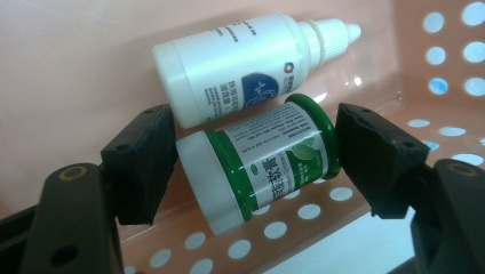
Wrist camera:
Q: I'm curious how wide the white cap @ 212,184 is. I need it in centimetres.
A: 1.2 centimetres
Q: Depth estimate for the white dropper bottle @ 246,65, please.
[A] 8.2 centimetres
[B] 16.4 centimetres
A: [A] 8.2 centimetres
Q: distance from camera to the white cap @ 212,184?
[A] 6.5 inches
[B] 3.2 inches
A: [B] 3.2 inches
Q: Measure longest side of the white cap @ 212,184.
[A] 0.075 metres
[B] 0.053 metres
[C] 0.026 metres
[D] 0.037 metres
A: [D] 0.037 metres
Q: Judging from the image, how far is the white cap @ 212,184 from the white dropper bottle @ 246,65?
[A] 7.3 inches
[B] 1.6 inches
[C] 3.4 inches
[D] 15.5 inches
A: [B] 1.6 inches
